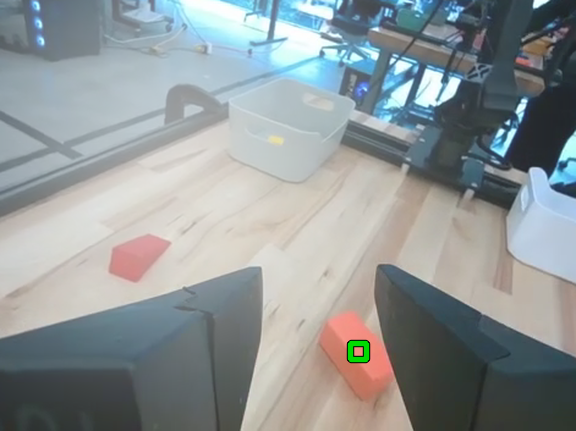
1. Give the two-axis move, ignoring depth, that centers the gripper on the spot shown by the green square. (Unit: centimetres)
right by 4.9; down by 15.2
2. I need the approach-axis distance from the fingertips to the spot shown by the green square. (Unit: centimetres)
16.0
